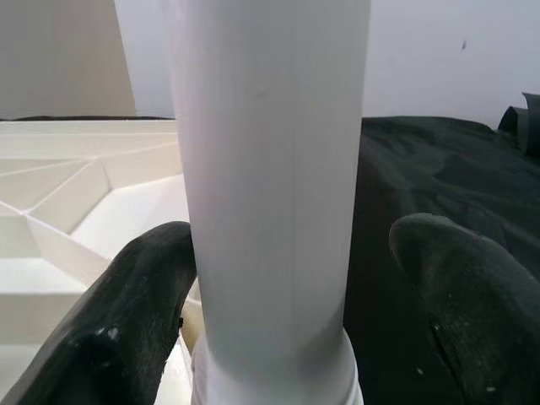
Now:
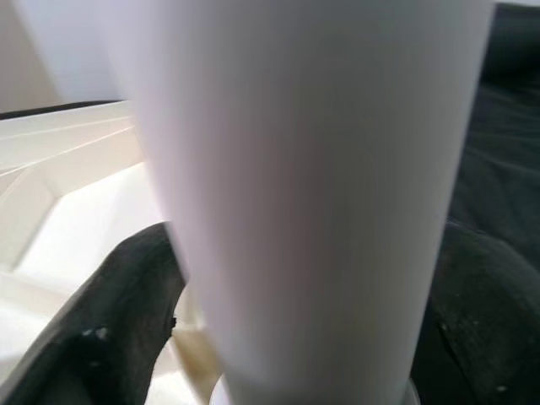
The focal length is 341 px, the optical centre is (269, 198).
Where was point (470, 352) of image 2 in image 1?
on the gripper
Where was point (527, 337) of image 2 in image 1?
on the gripper
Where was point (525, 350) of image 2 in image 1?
on the gripper
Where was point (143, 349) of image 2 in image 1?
on the gripper
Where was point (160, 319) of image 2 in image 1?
on the gripper
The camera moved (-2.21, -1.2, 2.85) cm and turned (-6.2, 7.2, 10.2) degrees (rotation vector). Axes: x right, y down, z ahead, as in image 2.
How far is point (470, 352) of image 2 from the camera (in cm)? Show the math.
Same point in image 1: it moves with the camera, so can't triangulate
Estimated depth ≈ 6.5 cm
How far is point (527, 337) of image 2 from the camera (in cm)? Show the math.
Same point in image 1: it moves with the camera, so can't triangulate
Estimated depth ≈ 5.7 cm
